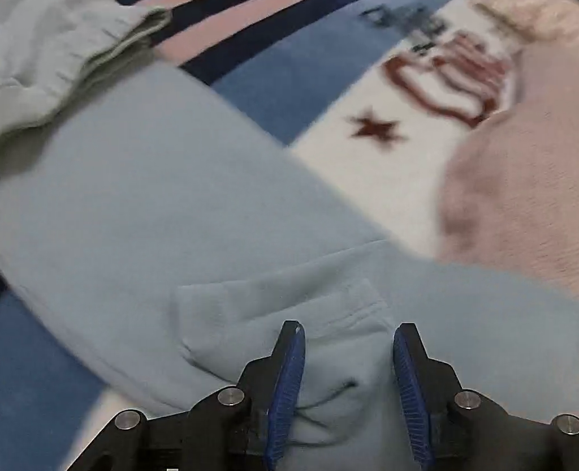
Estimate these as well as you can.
Where along the depth axis is the surface at 409,299, counting from the camera? No need to be exact. Answer: Somewhere near 14 cm.
Determine the additional camera distance of the pants seen at 157,210 over the surface at 553,448. No need to be exact. Answer: 10 cm farther.
Seen from the camera, which is farther off, the surface at 373,58 or the surface at 437,46? Answer: It's the surface at 437,46.
What distance separates the surface at 187,337 from the camera? No need to be exact. Answer: Depth: 12 cm.
need distance the surface at 187,337 to the pants seen at 157,210
No need to be exact. Answer: Around 6 cm.
How far away does the surface at 509,351 sit from the point where this was shot? No need to be exact. Answer: 10 cm from the camera.
From the surface at 553,448, how far is the surface at 437,46? No need to be exact. Answer: I'd say 35 cm.
Distance, the surface at 143,399 to the surface at 409,299? No need to be exact. Answer: Straight line: 12 cm.
